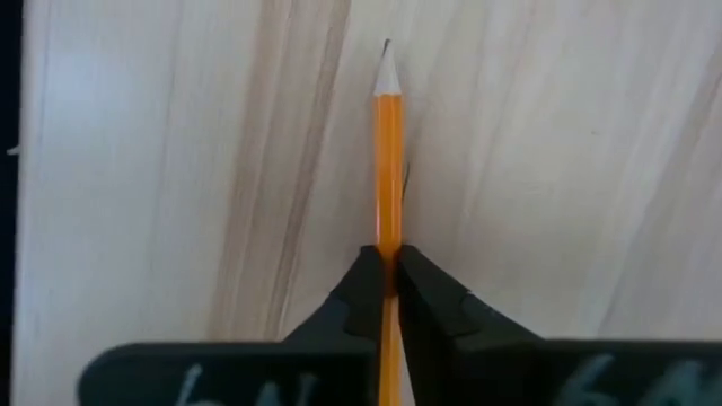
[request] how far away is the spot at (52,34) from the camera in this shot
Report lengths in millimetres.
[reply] It's 103 mm away.
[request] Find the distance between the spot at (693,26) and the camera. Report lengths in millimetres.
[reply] About 88 mm from the camera.
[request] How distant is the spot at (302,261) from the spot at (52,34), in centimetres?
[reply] Close to 9.7 cm.
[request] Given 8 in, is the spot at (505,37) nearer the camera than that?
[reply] yes
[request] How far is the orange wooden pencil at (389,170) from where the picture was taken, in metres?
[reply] 0.097 m, roughly.
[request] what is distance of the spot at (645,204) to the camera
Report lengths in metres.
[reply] Depth: 0.097 m.
